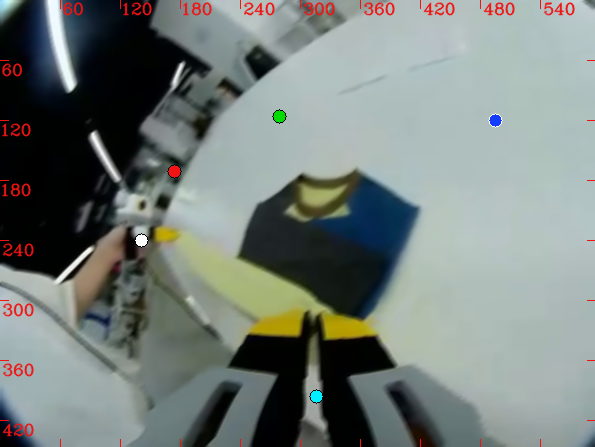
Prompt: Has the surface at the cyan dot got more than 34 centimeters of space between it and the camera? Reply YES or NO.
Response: NO

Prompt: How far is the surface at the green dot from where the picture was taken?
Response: 66.9 centimeters

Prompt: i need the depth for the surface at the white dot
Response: 41.3 centimeters

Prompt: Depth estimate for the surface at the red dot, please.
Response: 540.9 centimeters

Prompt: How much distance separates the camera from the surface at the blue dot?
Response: 18.1 centimeters

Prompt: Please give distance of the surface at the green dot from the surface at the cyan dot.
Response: 70.3 centimeters

